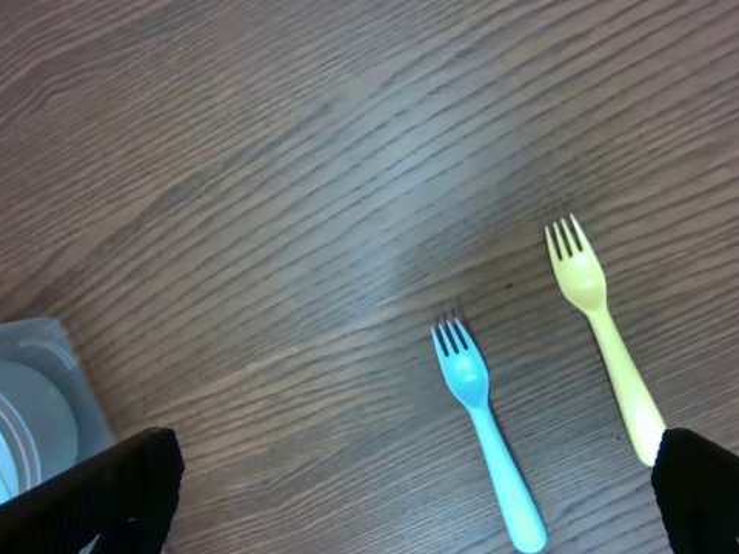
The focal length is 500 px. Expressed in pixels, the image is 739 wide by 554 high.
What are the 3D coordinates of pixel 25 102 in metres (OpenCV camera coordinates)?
(-0.210, -0.107, 0.321)

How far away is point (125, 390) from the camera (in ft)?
1.109

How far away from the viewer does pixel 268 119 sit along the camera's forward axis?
298 millimetres

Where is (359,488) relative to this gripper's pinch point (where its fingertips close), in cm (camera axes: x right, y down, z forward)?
(-1.3, 10.1, 22.7)

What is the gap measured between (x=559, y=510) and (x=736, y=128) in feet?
0.812

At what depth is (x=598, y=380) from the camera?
0.946 ft

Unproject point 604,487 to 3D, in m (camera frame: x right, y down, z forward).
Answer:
(0.145, 0.130, 0.297)

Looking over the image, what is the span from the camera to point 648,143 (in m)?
0.266

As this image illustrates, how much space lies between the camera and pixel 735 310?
271 mm

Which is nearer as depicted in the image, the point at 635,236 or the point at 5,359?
the point at 635,236

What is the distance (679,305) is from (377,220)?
0.600 feet

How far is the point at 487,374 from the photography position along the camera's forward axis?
0.294 meters

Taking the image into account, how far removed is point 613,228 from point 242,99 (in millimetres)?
229

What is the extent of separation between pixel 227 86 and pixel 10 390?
209 millimetres

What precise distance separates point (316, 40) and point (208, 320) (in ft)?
0.592

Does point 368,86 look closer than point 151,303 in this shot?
Yes

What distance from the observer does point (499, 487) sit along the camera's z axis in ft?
0.979

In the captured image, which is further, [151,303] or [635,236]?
[151,303]

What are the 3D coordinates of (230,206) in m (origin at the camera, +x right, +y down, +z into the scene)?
(-0.083, -0.042, 0.309)

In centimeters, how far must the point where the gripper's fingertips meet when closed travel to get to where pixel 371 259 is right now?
21.1

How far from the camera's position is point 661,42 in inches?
10.16

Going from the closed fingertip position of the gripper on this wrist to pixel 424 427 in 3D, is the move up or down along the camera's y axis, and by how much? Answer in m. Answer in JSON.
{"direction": "down", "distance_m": 0.059}

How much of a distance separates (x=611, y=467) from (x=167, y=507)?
28.2 cm

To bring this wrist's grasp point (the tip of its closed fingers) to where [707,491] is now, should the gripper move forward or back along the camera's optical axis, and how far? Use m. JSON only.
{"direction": "back", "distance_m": 0.021}

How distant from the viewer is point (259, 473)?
0.331 meters
